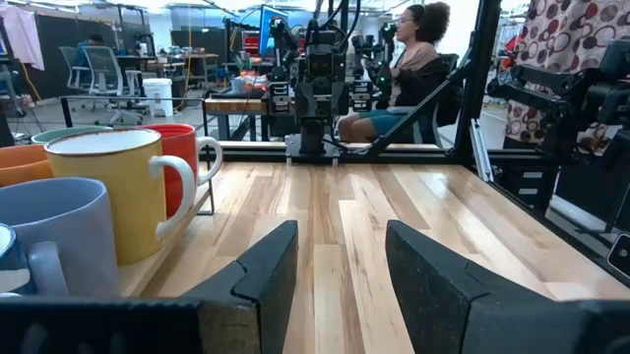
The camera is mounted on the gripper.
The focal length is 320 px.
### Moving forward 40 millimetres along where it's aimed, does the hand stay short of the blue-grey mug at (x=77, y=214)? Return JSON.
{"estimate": true}

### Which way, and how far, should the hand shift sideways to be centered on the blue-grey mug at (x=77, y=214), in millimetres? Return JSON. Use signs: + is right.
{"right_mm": -170}

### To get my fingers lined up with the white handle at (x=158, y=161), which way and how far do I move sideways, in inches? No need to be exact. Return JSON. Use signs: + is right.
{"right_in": -6}

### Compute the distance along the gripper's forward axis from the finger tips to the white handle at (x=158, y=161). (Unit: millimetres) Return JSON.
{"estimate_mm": 186}

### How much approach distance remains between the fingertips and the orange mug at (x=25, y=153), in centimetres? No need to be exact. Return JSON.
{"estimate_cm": 24}

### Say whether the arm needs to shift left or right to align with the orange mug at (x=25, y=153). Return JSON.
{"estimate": "left"}

